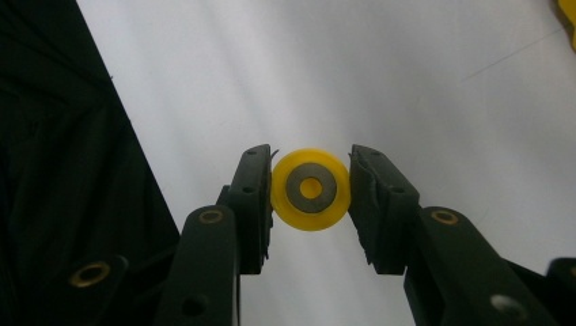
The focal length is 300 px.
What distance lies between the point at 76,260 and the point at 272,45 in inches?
9.66

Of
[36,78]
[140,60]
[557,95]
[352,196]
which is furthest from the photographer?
[36,78]

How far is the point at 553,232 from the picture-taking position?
174 millimetres

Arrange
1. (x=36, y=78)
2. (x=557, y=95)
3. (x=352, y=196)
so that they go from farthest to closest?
1. (x=36, y=78)
2. (x=557, y=95)
3. (x=352, y=196)

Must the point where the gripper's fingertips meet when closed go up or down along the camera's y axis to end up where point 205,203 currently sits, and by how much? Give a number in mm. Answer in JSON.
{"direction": "down", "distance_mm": 21}

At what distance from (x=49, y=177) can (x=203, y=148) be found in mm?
164

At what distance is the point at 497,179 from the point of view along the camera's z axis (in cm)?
18.0

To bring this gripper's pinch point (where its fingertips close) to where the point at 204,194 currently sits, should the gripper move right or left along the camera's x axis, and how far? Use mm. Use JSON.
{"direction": "left", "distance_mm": 65}

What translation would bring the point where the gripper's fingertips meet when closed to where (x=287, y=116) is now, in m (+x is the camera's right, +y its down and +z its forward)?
(-0.009, -0.038, 0.087)

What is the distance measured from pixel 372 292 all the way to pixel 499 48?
17.4 centimetres

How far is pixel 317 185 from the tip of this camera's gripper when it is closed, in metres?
0.022

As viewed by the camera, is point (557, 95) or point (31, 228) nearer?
point (557, 95)

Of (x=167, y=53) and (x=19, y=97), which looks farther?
(x=19, y=97)

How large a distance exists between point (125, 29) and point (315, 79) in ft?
0.484

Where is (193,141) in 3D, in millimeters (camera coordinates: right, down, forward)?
(-65, -14, 205)

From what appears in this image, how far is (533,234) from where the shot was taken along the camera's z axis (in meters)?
0.176

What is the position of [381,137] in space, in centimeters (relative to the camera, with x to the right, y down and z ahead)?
(6.1, -1.6, 19.1)

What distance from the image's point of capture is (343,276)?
0.187m

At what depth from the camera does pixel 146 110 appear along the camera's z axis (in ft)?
0.692

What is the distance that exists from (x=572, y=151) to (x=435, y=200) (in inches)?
3.34

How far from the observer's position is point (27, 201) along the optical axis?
9.94 inches

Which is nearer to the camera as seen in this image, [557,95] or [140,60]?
[557,95]

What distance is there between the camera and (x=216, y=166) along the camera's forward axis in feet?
0.662

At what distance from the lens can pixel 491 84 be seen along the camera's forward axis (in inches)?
7.29

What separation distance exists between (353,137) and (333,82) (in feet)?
0.131

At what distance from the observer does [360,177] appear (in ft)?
0.277

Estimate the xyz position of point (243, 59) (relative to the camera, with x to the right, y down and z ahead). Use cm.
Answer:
(-3.0, -7.2, 20.6)
